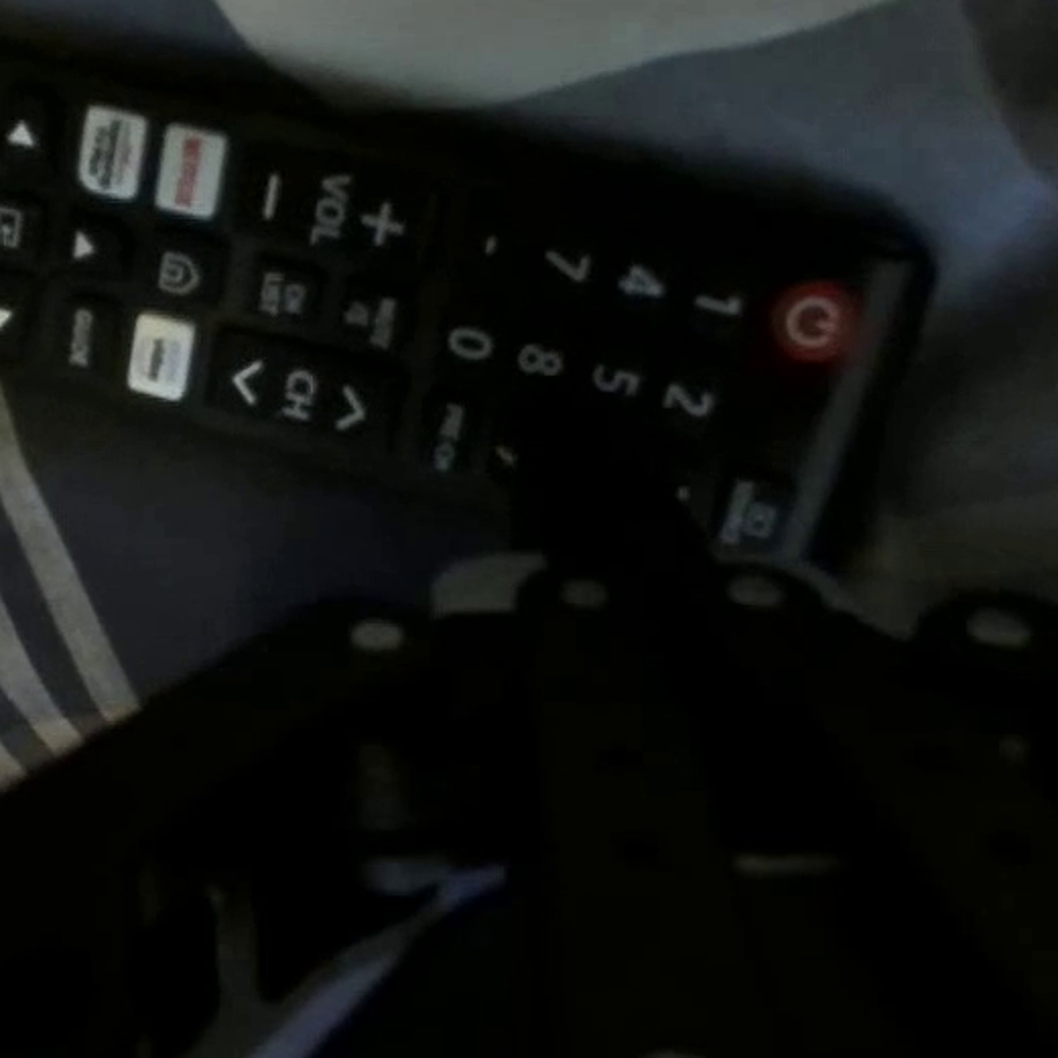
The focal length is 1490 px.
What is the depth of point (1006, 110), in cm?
14.9
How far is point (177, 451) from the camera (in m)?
0.195
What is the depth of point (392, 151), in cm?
16.9
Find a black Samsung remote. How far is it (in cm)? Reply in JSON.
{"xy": [358, 289], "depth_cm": 17.4}
